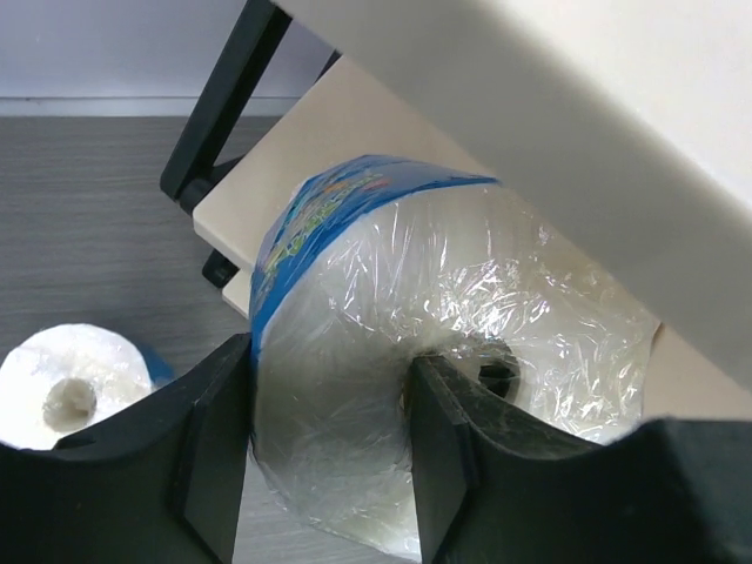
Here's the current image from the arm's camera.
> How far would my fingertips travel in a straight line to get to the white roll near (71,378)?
About 26.7 cm from the white roll near (71,378).
